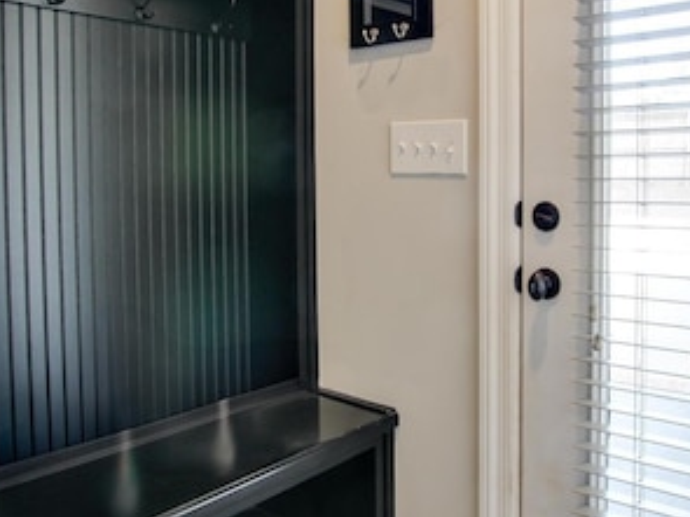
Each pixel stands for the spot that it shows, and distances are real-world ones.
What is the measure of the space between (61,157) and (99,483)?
703 millimetres

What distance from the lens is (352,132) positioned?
66.3 inches

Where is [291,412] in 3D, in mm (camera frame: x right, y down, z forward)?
(-126, 391, 1744)

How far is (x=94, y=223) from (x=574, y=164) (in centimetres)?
110

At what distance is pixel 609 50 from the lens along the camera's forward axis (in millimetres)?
1206

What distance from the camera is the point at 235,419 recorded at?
174 centimetres

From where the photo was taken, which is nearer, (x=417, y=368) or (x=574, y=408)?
(x=574, y=408)

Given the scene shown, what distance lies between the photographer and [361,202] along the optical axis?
1691mm

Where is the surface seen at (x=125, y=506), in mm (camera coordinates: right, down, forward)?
(-401, 457, 1317)

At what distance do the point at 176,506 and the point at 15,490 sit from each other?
359mm

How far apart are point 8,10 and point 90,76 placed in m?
0.20

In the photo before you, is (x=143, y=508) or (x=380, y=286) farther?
(x=380, y=286)

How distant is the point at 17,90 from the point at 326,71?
2.36ft

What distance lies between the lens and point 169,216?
5.56 ft

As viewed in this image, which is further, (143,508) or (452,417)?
(452,417)

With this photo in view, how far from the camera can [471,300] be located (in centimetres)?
150

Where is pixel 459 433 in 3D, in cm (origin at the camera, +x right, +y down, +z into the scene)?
(28, 41, 157)

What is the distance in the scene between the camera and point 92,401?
159cm

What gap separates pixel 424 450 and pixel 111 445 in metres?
0.74

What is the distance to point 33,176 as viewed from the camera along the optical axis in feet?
4.88

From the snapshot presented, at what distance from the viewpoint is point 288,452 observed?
1497mm
